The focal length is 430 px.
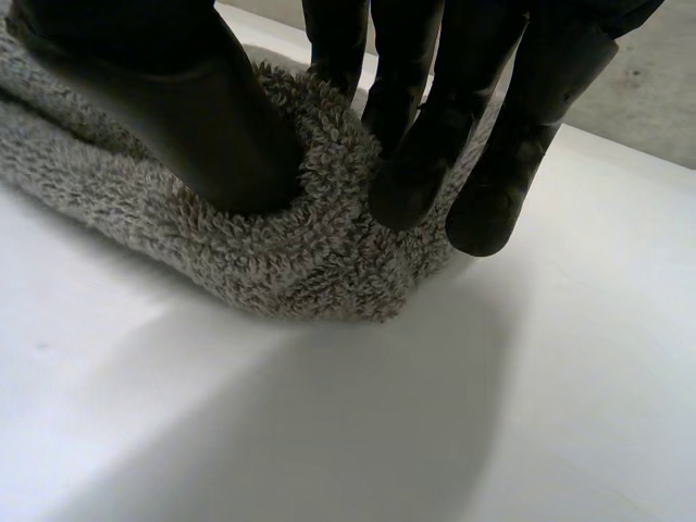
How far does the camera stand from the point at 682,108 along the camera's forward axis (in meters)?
0.49

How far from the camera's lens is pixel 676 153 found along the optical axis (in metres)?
0.50

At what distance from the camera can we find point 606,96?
1.721 ft

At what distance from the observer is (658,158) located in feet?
1.69

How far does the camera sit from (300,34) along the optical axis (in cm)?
70.8

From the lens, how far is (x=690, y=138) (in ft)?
1.62

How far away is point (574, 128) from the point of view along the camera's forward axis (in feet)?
1.76

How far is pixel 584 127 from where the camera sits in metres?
0.55

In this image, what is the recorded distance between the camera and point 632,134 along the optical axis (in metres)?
0.52
